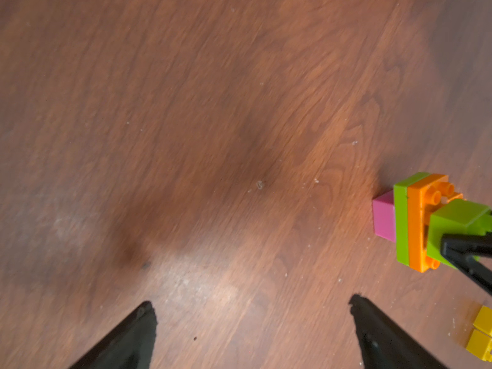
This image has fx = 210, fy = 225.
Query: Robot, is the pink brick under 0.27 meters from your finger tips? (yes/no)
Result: Yes.
